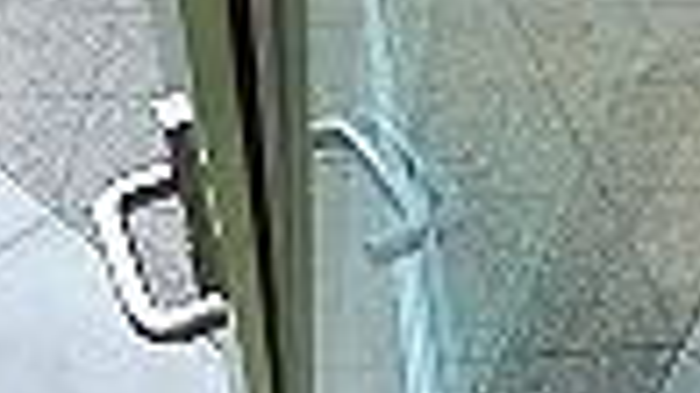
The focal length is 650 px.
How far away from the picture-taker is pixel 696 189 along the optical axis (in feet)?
4.547

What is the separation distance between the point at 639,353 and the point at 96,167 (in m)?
1.383

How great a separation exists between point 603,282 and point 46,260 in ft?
4.277

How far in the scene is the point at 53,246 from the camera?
1661 mm

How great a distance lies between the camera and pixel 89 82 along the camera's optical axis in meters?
2.092

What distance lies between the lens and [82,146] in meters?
1.864

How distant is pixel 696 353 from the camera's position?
1159 mm

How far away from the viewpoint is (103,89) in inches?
80.65

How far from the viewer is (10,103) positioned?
2.082m

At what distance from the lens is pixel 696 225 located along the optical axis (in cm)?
134.1

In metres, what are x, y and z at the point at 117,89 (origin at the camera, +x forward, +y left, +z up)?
(2.015, 0.703, 0.328)

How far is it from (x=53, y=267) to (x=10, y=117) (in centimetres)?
65.8

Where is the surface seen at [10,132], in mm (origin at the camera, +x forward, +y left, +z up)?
(1970, 996, 190)

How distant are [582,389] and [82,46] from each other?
191.7 centimetres

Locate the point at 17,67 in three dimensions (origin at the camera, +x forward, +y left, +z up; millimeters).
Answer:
(2206, 1094, 427)

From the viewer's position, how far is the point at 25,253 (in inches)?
65.93
